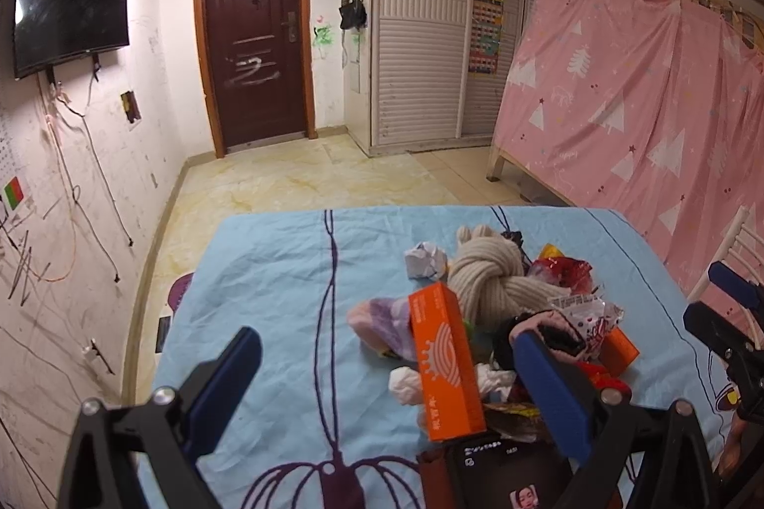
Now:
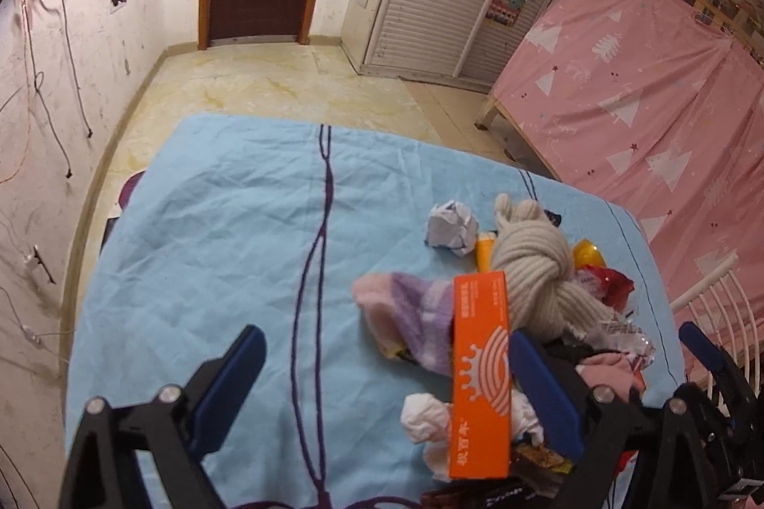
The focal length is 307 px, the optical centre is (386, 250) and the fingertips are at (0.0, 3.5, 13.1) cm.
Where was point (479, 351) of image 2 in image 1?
[432, 344]
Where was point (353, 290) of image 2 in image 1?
[347, 316]
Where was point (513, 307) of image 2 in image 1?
[461, 304]
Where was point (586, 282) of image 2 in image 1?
[538, 273]
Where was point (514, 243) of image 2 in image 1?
[458, 257]
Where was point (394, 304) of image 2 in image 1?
[372, 320]
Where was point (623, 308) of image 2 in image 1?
[587, 287]
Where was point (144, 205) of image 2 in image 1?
[205, 279]
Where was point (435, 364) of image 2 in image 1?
[412, 355]
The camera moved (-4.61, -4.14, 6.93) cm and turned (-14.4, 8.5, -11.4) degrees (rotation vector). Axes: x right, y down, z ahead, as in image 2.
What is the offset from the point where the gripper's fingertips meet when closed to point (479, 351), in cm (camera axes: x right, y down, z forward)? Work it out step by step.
Match in image 1: (432, 344)
Lens distortion: small
Without the rotation = (432, 344) rotated by (14.4, -8.5, 11.4) degrees = (374, 266)
Shift in x = 374 - 479 = -105 px
Pixels from centre = 374 - 386 = -12 px
Depth = (focal length * move right - pixels from centre * move ahead) / shift = (307 * (-4.61) - (-12) * 6.93) / (-105) = (-1415.27 - (-83.16)) / (-105) = -1332.11 / (-105) = 12.7 cm
Right of the camera ≈ 4.2 cm
Down from the camera ≈ 4.6 cm
Offset = (right, down, depth) - fingertips = (4.2, 4.6, 12.7) - (0.0, 3.5, 13.1) = (4.2, 1.1, -0.4) cm
Between the fingers? maybe
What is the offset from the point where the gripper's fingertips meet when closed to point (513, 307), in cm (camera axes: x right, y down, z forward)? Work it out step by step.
Match in image 1: (461, 304)
Lens distortion: small
Without the rotation = (461, 304) rotated by (14.4, -8.5, 11.4) degrees = (409, 235)
Shift in x = 409 - 513 = -104 px
Pixels from centre = 409 - 386 = 23 px
Depth = (focal length * move right - pixels from centre * move ahead) / shift = (307 * (-4.61) - 23 * 6.93) / (-104) = (-1415.27 - 159.39) / (-104) = -1574.66 / (-104) = 15.1 cm
Right of the camera ≈ 6.7 cm
Down from the camera ≈ 3.1 cm
Offset = (right, down, depth) - fingertips = (6.7, 3.1, 15.1) - (0.0, 3.5, 13.1) = (6.7, -0.4, 2.0) cm
Between the fingers? no
